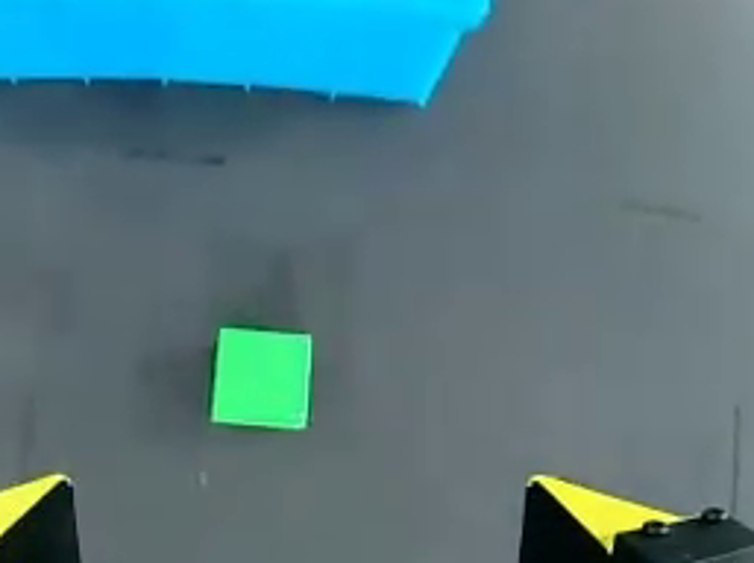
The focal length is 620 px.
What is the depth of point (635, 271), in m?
0.24
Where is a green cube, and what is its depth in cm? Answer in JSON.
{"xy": [265, 382], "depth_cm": 18.7}
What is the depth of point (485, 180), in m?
0.24
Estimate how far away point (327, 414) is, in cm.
21.4
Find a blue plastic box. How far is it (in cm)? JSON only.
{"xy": [171, 27], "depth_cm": 20.0}
